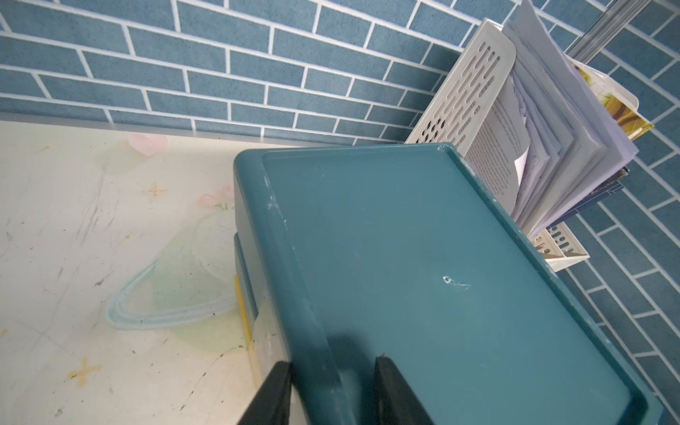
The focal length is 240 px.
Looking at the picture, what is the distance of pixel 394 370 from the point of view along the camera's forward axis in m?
0.084

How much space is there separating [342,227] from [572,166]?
24.5cm

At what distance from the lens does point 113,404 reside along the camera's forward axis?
0.753ft

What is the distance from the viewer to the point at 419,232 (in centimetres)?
14.5

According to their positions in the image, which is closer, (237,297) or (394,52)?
(237,297)

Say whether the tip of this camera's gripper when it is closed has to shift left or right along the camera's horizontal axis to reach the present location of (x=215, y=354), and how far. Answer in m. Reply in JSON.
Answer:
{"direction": "left", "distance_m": 0.135}

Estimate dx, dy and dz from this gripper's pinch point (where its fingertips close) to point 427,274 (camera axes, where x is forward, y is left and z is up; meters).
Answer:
(0.035, -0.051, 0.025)

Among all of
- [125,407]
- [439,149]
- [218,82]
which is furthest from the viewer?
[218,82]

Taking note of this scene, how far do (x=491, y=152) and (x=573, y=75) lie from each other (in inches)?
4.55

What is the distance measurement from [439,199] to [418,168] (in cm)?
2.8

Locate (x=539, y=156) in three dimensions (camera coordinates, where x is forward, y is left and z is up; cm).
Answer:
(24.7, -21.4, 6.7)

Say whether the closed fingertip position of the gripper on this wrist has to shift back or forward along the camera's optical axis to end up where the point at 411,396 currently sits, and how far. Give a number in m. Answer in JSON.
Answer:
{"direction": "back", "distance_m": 0.024}

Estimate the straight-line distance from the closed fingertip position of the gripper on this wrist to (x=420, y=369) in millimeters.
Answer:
38

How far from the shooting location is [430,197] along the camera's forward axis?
165 millimetres

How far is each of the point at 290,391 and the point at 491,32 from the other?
1.401 feet

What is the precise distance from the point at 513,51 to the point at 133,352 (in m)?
0.534

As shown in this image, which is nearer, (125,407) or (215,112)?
(125,407)

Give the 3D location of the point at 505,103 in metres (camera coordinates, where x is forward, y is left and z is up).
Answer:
(0.297, -0.215, 0.142)

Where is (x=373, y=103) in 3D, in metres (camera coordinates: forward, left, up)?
(0.494, -0.083, 0.237)

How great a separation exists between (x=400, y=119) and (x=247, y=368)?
529 mm

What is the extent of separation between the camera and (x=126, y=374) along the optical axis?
243mm

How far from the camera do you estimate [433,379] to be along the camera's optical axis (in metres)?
0.101

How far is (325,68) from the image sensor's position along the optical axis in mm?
418

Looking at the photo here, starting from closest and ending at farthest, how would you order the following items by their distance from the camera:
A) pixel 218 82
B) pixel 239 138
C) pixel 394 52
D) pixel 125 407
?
pixel 125 407 < pixel 218 82 < pixel 394 52 < pixel 239 138

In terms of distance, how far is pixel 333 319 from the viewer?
0.100 m

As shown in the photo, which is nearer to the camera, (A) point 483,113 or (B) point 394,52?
(A) point 483,113

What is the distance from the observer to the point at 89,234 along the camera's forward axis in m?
0.296
